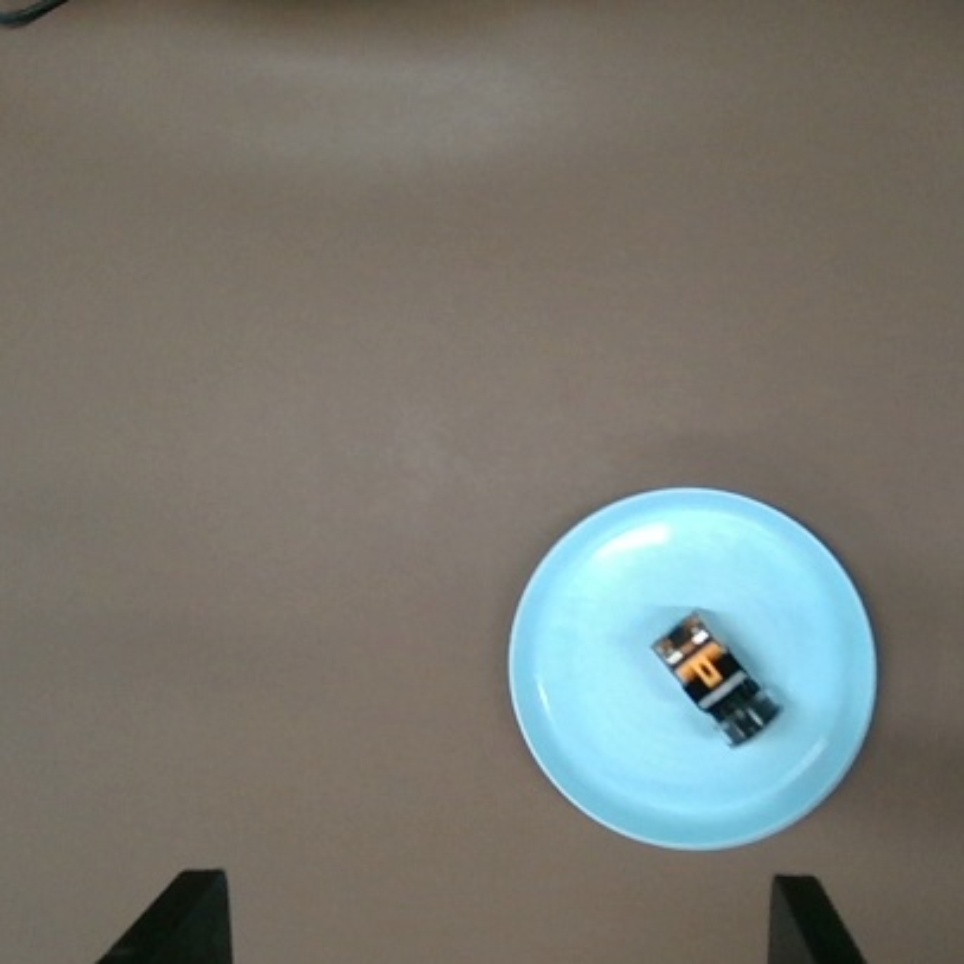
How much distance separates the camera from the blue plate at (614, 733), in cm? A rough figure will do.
49
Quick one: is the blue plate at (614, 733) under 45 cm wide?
Yes
